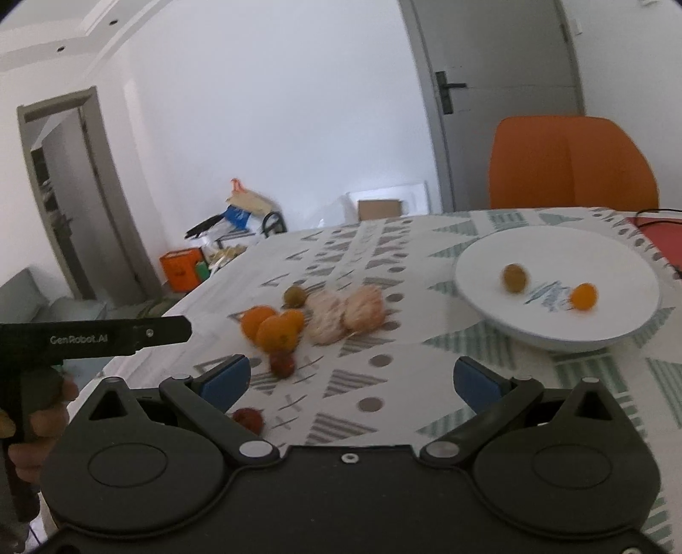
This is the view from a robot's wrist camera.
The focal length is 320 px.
- pixel (124,348) distance from lens (meters): 0.149
- depth reading for pixel (568,127) (meters): 0.593
- range to pixel (200,273) (meters): 2.226
- pixel (430,352) or pixel (527,83) farther away: pixel (527,83)
- 3D distance between pixel (430,352) and pixel (527,83) (meters): 1.641
- pixel (124,348)–pixel (568,127) distance (meters): 0.921
- estimated depth of pixel (381,135) (meters): 1.588
